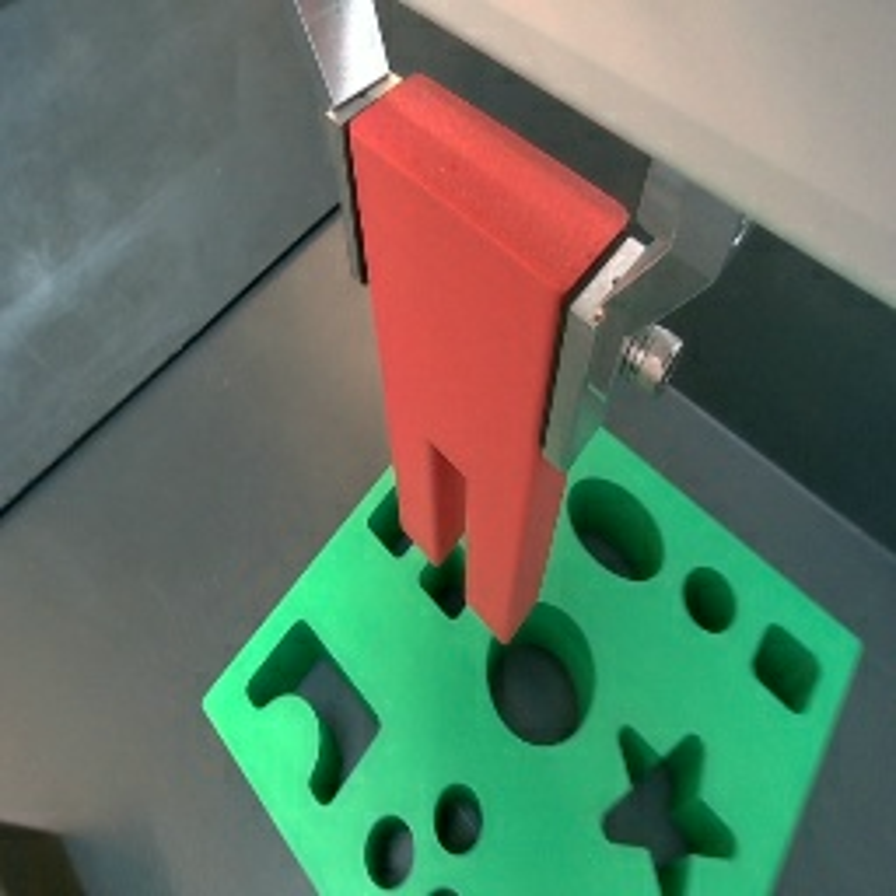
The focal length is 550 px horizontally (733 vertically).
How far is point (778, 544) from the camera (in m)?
0.33
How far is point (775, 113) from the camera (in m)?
0.06
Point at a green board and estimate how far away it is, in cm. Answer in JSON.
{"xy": [666, 659], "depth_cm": 26.0}
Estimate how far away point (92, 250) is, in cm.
39.6
